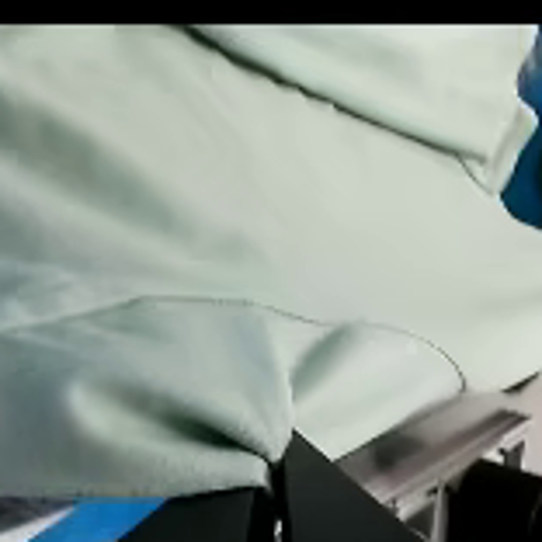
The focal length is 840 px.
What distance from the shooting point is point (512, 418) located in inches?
35.16

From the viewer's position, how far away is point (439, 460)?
74.2cm

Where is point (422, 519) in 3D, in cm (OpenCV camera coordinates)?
(12.9, 21.2, 70.0)

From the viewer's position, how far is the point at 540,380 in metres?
0.978

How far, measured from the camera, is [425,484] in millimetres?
693

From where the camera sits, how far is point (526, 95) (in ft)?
2.508

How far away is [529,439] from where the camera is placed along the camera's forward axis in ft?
2.990

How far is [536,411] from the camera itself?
0.988 metres

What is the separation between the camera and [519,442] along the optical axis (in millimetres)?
884

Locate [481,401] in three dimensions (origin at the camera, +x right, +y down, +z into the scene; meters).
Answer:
(0.215, 0.133, 0.847)

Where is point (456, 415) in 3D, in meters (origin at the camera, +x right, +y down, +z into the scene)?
(0.180, 0.140, 0.802)

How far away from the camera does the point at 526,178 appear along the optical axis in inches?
31.35

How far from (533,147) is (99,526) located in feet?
1.826
